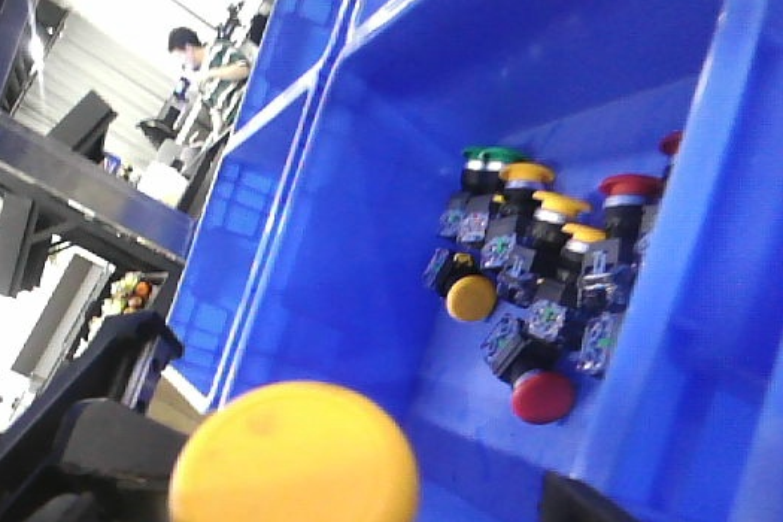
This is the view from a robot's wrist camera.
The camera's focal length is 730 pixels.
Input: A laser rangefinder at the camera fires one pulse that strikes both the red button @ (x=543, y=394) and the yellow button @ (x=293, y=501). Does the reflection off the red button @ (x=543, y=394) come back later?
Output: yes
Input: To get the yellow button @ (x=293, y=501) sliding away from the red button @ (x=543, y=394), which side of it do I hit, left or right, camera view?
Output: right
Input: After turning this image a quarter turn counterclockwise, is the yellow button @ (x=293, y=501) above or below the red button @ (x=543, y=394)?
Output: below
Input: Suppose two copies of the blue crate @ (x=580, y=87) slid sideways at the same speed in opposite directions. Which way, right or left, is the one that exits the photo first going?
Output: right
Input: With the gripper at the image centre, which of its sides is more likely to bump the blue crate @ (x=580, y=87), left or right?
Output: right
